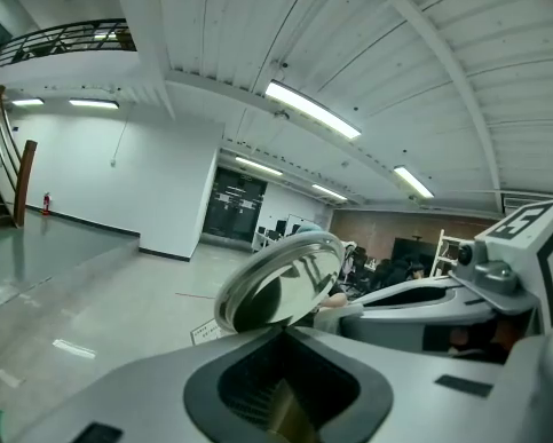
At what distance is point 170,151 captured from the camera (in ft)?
9.758

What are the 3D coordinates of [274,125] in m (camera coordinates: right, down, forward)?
(-0.049, -1.736, 2.967)

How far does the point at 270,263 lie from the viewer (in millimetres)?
118

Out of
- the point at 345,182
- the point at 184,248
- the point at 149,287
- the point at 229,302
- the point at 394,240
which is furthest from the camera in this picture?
the point at 345,182

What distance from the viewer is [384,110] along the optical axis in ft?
5.882

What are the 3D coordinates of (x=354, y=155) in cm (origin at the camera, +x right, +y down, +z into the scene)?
(135.6, -120.3, 285.1)

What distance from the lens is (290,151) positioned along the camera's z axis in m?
3.854

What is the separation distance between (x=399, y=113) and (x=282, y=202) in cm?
351.1

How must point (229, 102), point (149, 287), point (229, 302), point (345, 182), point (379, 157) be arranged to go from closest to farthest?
1. point (229, 302)
2. point (149, 287)
3. point (229, 102)
4. point (379, 157)
5. point (345, 182)

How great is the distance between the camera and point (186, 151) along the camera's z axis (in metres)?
3.088

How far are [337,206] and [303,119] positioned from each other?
3378 millimetres

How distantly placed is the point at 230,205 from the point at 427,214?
17.239 feet

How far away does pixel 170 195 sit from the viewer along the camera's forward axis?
3040mm

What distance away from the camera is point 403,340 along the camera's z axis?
0.076 meters

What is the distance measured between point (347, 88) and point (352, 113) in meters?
0.447

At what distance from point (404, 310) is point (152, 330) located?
184.8cm

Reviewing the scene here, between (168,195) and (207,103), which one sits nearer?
(207,103)

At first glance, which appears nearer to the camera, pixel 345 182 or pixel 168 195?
pixel 168 195

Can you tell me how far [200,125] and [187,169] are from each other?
946 mm

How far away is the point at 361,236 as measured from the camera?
4974mm

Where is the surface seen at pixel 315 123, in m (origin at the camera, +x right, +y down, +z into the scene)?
(0.591, -1.556, 2.537)

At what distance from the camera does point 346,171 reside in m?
3.933

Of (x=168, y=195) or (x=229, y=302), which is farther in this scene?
(x=168, y=195)
